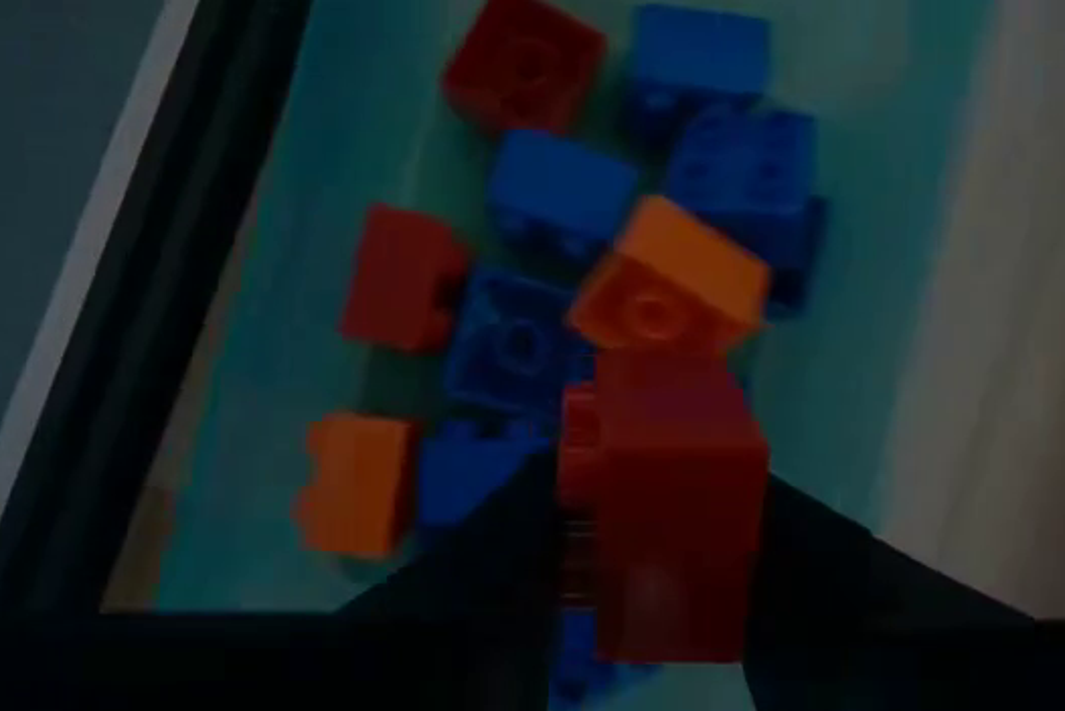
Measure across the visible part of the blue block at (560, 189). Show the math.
True size: about 2.6 cm
Endpoints: (541, 248), (576, 144)
Size in the image = sqrt((576 - 541)^2 + (248 - 144)^2) = 110 px
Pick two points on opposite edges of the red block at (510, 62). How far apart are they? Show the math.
True size: about 3.3 cm
Endpoints: (466, 39), (582, 100)
Size in the image = sqrt((582 - 466)^2 + (100 - 39)^2) = 131 px
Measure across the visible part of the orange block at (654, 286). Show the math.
True size: about 3.4 cm
Endpoints: (606, 255), (738, 341)
Size in the image = sqrt((738 - 606)^2 + (341 - 255)^2) = 158 px
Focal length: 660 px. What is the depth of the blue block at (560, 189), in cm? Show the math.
Depth = focal length * true size / size in the image = 660 * 2.6 / 110 = 15.6 cm
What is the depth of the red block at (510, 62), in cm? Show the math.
Depth = focal length * true size / size in the image = 660 * 3.3 / 131 = 16.6 cm
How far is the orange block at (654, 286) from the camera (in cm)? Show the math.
Depth = focal length * true size / size in the image = 660 * 3.4 / 158 = 14.2 cm
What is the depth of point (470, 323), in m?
0.155
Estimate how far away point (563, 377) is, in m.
0.154
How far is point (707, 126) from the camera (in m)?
0.153
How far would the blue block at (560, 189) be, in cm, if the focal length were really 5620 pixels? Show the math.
Depth = focal length * true size / size in the image = 5620 * 2.6 / 110 = 132.8 cm
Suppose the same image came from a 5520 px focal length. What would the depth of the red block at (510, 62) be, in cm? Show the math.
Depth = focal length * true size / size in the image = 5520 * 3.3 / 131 = 139.1 cm
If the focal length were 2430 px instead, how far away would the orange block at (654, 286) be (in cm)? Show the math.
Depth = focal length * true size / size in the image = 2430 * 3.4 / 158 = 52.3 cm
